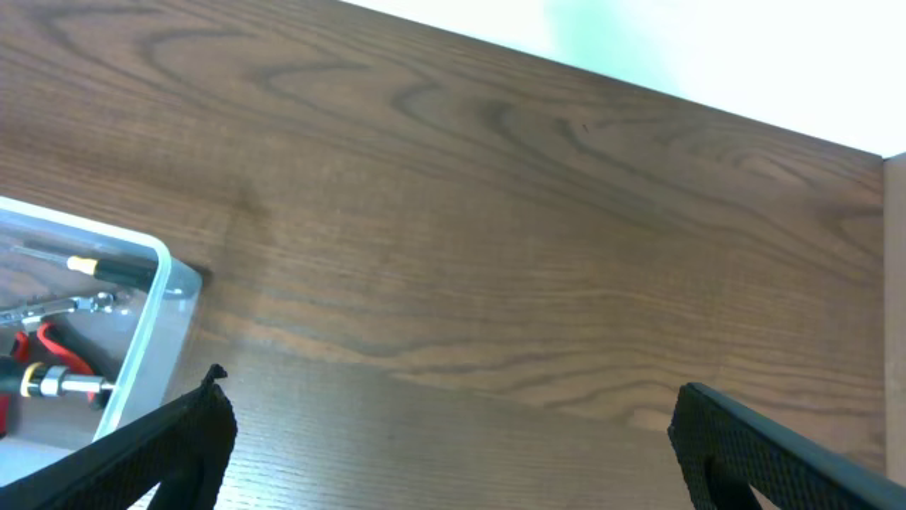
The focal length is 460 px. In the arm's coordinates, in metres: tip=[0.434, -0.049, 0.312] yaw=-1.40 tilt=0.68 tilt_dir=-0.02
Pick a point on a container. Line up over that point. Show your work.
Container: pixel (136, 335)
Going straight down, the gripper lands at: (395, 378)
Offset right in the image ≈ -0.172 m
Offset up in the image ≈ 0.028 m
Image right, in the arm's axes = (cos(yaw), sin(yaw)) = (cos(-1.40), sin(-1.40)) = (0.170, -0.985)
Image up, in the arm's axes = (-sin(yaw), cos(yaw)) = (0.985, 0.170)
Move = offset right × image right + offset up × image up = -0.172 × (0.170, -0.985) + 0.028 × (0.985, 0.170) = (-0.002, 0.174) m
New position = tip + move = (0.434, -0.049) + (-0.002, 0.174) = (0.432, 0.125) m
Length of the move = √((-0.002)² + 0.174²) = 0.174 m
Lined up before the move (within 0.02 m)? 0.174 ≥ 0.02, so no
